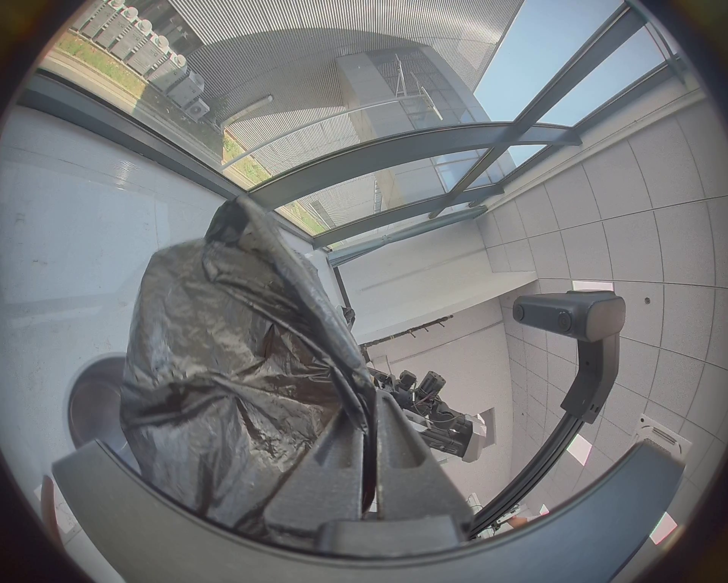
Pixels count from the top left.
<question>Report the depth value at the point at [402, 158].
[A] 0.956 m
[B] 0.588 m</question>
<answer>[A] 0.956 m</answer>
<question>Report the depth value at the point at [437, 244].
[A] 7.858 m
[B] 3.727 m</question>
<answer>[B] 3.727 m</answer>
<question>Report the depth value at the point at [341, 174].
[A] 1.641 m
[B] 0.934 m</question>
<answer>[B] 0.934 m</answer>
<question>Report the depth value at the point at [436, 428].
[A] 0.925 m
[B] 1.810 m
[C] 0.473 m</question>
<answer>[C] 0.473 m</answer>
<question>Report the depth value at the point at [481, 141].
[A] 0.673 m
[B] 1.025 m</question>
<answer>[B] 1.025 m</answer>
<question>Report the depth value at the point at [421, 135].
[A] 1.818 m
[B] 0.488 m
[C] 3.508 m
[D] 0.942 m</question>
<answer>[D] 0.942 m</answer>
